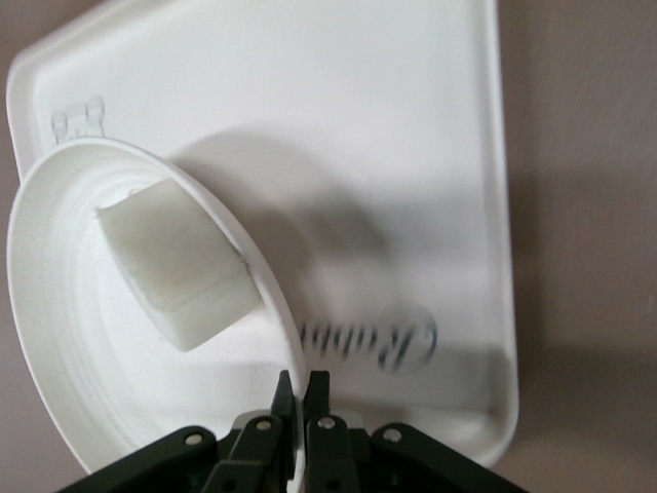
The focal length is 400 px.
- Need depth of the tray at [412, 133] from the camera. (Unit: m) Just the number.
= 0.152
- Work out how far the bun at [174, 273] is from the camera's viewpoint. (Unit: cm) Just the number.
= 13.4
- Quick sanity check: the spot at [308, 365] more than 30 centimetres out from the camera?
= nope
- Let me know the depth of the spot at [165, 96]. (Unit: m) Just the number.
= 0.211
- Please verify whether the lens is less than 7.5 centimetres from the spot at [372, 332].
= nope
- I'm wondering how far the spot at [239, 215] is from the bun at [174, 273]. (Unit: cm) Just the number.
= 7.0
